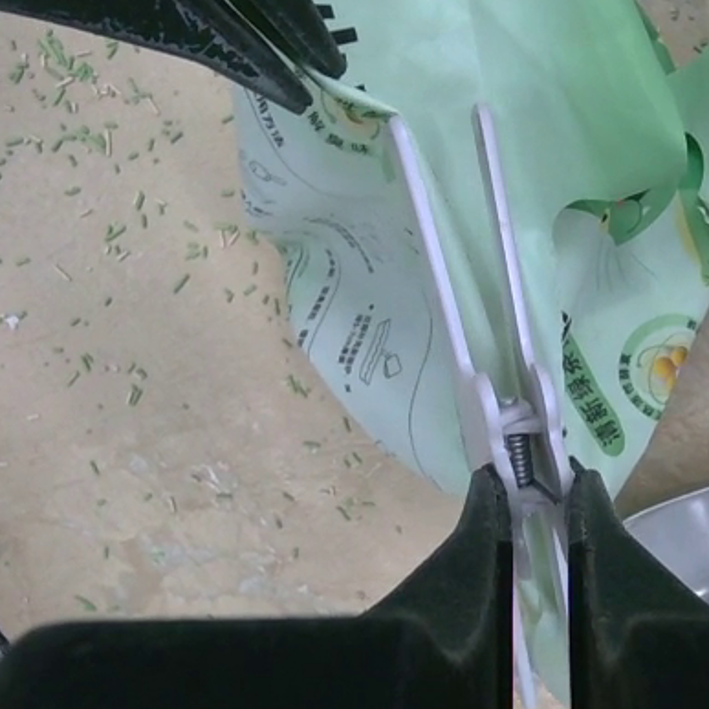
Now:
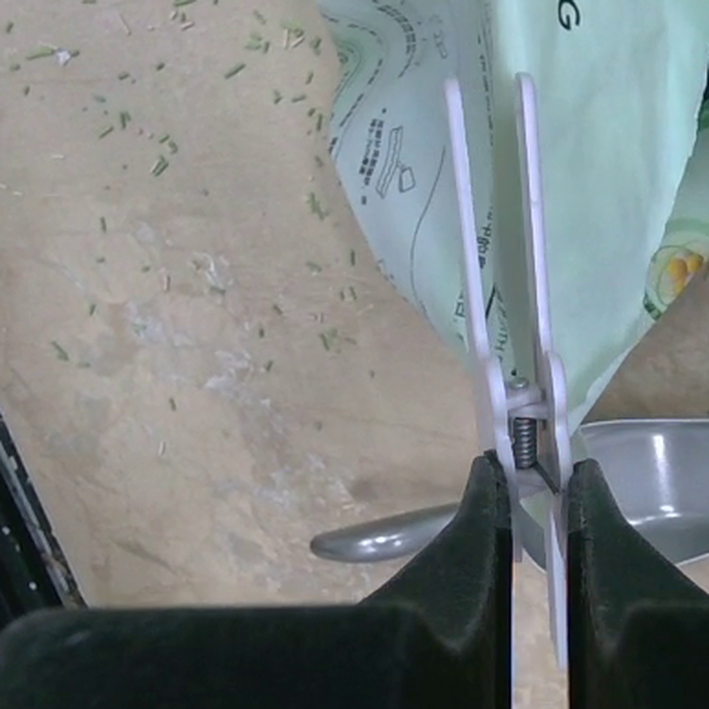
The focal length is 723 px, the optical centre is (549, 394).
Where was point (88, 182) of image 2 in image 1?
[69, 431]
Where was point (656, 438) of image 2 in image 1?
[696, 505]
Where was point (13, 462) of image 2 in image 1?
out of view
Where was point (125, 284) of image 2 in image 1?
[132, 518]
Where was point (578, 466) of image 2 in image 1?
on the gripper
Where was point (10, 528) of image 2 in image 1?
out of view
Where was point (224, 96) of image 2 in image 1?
[178, 310]
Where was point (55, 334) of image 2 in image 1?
[77, 587]
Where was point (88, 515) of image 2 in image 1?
out of view
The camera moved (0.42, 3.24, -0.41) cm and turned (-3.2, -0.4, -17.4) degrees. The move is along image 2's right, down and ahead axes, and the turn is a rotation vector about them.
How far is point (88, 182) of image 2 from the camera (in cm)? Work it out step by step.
In image 1: (69, 431)
Lens distortion: too large to triangulate
Estimated depth ≈ 33.5 cm
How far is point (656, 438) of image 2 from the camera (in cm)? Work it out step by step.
In image 1: (696, 505)
Lens distortion: small
Corrected for the turn = (696, 505) rotated by (3.2, 0.4, 17.4) degrees = (666, 504)
Disparity in y = 504 - 438 = 66 px
Pixels from centre = 504 - 394 = 110 px
Depth = (focal length · move down - pixels from centre · move ahead) / disparity = (723 · 3.24 - 110 · (-0.41)) / 66 = (2342.52 - (-45.1)) / 66 = 2387.62 / 66 = 36.2 cm
